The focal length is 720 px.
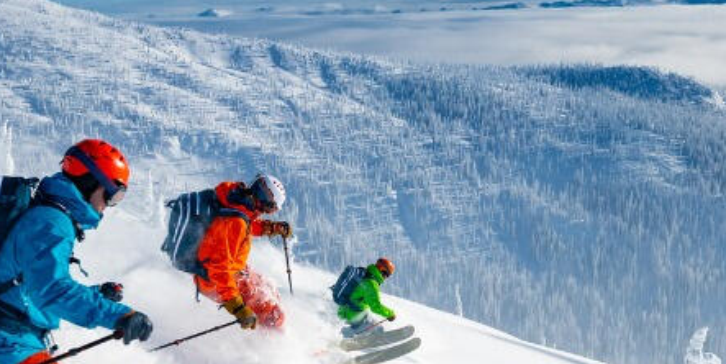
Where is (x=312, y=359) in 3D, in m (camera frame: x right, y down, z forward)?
(-0.68, 2.36, 9.44)

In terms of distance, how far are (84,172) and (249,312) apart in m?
2.91

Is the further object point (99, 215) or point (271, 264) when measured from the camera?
point (271, 264)

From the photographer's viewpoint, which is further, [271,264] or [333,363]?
[271,264]

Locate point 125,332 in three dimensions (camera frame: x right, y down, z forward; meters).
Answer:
(-1.57, 0.99, 4.69)

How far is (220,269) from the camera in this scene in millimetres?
8153

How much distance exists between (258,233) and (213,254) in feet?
6.76

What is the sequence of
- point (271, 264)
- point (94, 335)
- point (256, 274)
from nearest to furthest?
point (94, 335) → point (256, 274) → point (271, 264)

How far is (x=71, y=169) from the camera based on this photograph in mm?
4889

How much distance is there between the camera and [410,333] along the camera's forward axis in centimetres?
1320

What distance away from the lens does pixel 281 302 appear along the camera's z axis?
33.7 feet

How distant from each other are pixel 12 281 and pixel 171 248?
4.18m

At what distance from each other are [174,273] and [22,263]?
583 cm

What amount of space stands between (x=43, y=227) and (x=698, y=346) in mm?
49853

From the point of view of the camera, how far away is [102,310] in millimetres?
4709

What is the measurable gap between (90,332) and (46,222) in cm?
360

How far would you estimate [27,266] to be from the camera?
4573 mm

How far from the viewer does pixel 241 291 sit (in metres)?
9.30

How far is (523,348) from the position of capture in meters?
20.9

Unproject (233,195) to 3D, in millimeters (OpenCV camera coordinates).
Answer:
(-1616, 179, 8907)

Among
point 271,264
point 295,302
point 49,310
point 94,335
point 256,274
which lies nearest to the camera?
point 49,310

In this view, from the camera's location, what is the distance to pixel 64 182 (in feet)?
15.7

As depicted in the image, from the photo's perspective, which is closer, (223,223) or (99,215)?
(99,215)
